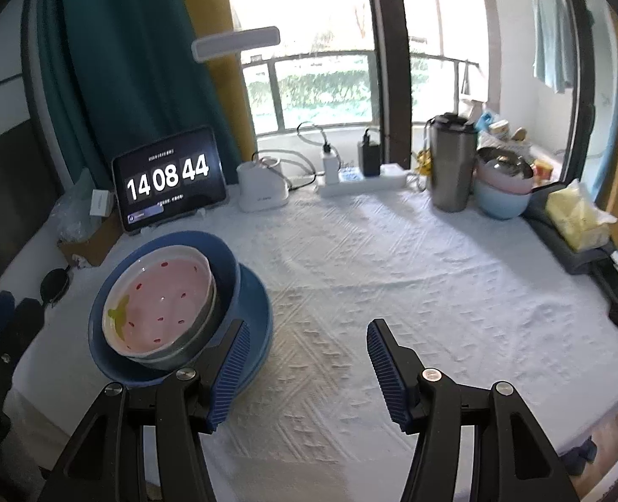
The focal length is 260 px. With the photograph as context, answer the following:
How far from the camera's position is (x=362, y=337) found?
0.259 metres

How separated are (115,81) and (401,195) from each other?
26.05 inches

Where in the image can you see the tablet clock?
[169,177]

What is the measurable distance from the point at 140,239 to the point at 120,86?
1.148ft

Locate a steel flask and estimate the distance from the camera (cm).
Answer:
(452, 165), 36.3 cm

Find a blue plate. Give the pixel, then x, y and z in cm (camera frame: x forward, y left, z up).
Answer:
(256, 313), at (27.1, 5.6, -6.7)

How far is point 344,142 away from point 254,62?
0.954 meters

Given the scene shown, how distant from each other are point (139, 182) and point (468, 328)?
622 mm

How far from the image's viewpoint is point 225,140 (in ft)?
1.630

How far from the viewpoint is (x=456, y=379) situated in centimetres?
20.0

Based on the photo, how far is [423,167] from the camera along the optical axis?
18.14 inches

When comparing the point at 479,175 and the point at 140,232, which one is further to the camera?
the point at 140,232

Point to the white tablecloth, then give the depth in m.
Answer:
(395, 284), 0.310 m

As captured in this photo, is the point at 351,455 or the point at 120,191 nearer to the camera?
the point at 351,455

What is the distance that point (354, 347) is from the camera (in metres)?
0.250

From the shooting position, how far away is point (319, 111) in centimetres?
185.7

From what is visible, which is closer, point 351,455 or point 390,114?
point 351,455

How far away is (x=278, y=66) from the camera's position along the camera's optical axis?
62.94 inches

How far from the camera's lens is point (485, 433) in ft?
0.169

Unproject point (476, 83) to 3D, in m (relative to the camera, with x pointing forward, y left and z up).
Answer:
(1.544, -1.443, 1.451)

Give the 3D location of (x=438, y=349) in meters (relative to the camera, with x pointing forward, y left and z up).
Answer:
(0.230, -0.133, -0.101)
